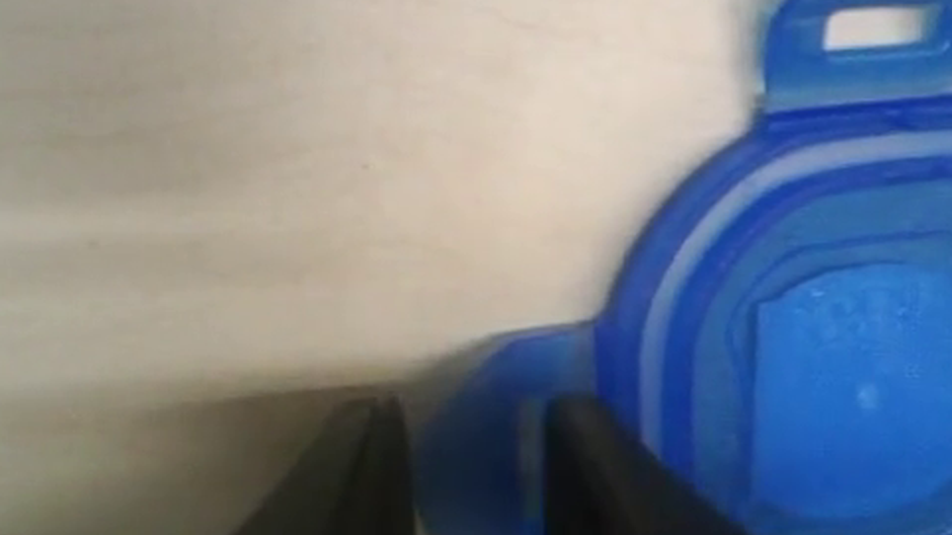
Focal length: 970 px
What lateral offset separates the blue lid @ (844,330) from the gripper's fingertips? 5.1 cm right
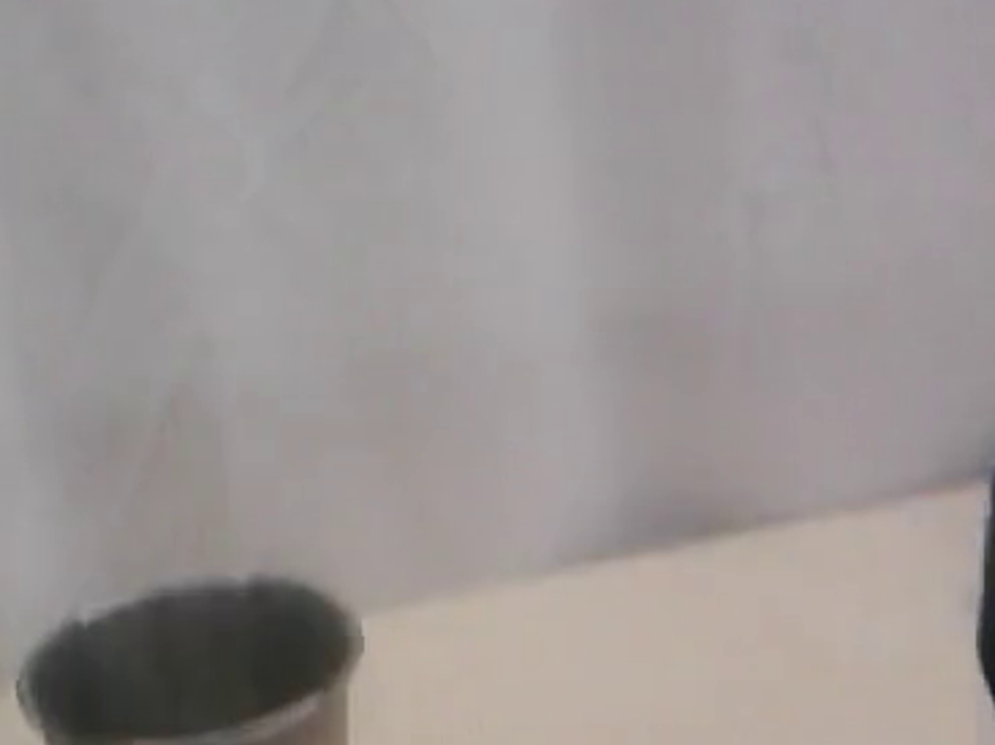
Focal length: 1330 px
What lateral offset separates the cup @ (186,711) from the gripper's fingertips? 7.8 cm left
